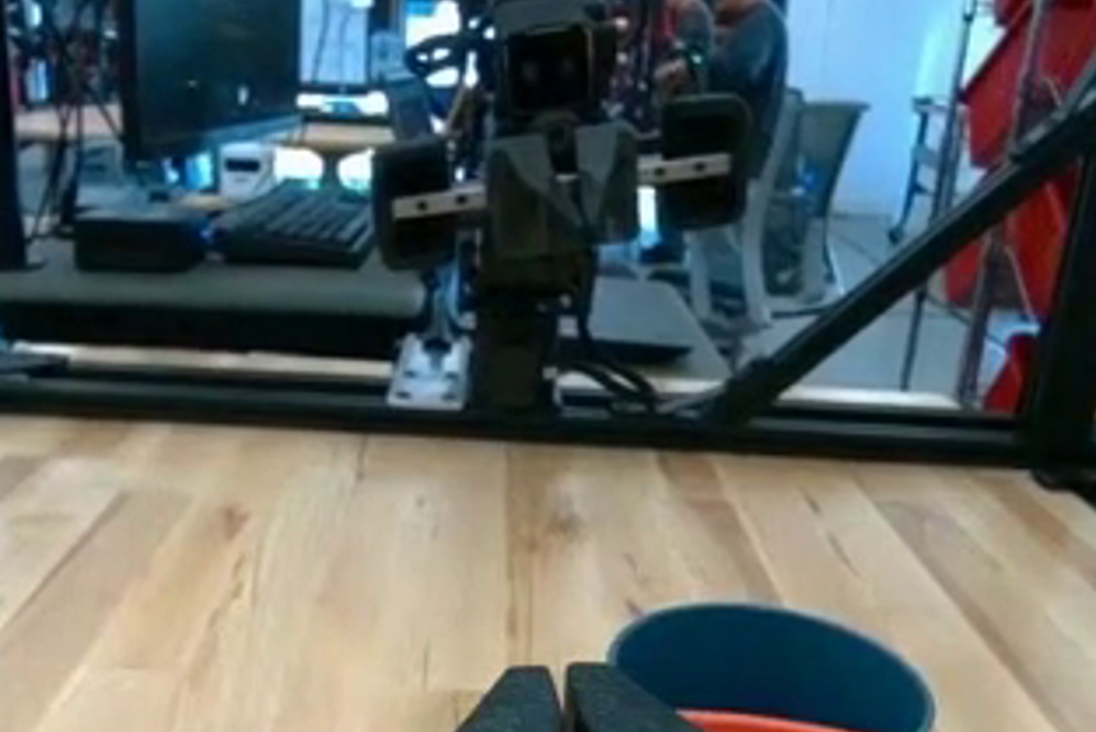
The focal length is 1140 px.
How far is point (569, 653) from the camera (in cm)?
49.9
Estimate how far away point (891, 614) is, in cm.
54.6
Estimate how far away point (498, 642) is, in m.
0.502
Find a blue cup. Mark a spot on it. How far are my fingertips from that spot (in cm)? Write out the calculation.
Where the fingertips would meet: at (567, 721), depth ≈ 11.0 cm
Blue cup: at (726, 656), depth ≈ 31.5 cm
Forward = object depth - fingertip depth = 31.5 - 11.0 = 20.5 cm
Right of the fingertips ≈ 6.3 cm
Down from the fingertips ≈ 1.8 cm
Total distance = √(forward² + right² + down²) = √(20.5² + 6.3² + 1.8²) = 21.5 cm
